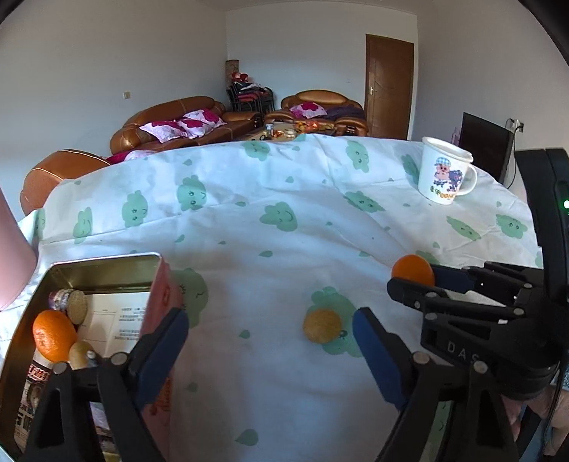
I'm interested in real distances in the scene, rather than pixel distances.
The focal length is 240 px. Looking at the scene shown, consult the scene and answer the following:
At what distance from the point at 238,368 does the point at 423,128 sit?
172.41 inches

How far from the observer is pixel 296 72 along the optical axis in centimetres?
353.2

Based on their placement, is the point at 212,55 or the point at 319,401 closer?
the point at 319,401

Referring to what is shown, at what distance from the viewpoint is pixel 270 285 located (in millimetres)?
197

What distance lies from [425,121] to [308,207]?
163.09 inches

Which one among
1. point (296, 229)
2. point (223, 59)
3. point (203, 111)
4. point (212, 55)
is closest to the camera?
point (296, 229)

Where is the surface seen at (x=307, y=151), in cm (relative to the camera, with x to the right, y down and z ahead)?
(3.7, -12.8, 36.1)

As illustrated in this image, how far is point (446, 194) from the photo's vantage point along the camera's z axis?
1.071ft

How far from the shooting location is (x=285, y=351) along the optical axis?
14.8 cm

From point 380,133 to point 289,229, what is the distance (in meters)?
4.420

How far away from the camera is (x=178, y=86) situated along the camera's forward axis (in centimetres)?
266.2

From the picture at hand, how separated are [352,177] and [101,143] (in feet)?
8.698

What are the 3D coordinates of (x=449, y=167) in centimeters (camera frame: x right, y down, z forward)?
(26.4, -10.5, 29.5)

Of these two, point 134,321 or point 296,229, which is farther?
point 296,229

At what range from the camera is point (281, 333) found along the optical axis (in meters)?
0.159

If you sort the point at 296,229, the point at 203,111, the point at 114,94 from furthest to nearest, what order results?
the point at 203,111, the point at 114,94, the point at 296,229

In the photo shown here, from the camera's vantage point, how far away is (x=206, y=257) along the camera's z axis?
0.730 ft

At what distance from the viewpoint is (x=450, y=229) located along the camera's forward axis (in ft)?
0.905

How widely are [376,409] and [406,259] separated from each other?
11.5cm

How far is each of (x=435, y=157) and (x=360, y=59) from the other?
4249 mm

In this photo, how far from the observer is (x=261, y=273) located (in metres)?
0.208

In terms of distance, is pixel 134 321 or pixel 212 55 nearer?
pixel 134 321

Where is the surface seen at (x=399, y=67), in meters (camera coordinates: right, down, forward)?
(2.103, -2.975, 3.048)
